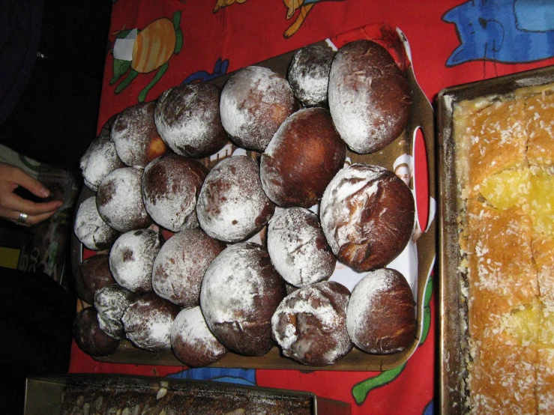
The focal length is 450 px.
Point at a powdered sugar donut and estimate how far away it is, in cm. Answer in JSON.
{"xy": [367, 97], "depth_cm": 39.1}
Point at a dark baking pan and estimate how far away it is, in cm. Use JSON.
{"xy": [163, 394], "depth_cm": 47.5}
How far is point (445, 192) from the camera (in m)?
0.379
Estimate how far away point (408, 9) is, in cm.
49.0
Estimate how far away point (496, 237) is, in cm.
37.9
